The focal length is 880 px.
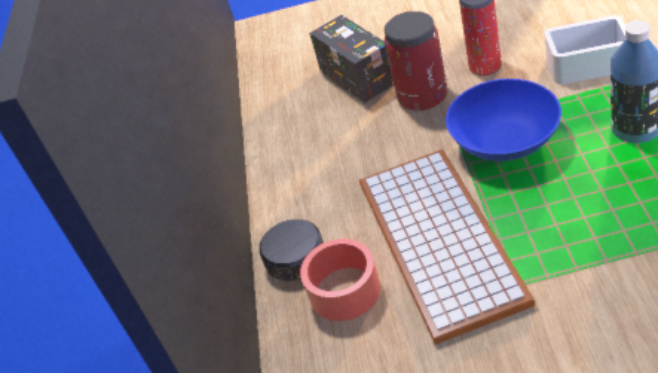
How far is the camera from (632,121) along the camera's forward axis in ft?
3.833

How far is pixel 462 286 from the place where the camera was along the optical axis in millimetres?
1069

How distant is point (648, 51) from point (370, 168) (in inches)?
16.41

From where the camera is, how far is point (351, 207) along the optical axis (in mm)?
1231

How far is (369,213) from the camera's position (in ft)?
3.987

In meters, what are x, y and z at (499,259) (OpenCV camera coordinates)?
(0.212, 0.090, 1.085)

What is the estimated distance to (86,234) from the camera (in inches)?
23.86

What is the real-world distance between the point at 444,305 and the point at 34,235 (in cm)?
162.4

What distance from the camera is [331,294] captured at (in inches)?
41.93

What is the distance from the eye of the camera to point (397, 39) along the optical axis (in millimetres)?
1257

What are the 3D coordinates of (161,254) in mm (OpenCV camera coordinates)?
(-143, 58, 755)

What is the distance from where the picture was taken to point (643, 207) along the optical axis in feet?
3.648

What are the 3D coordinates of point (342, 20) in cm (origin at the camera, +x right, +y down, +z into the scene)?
(2.2, -27.3, 142.6)

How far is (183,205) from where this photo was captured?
87.9 cm
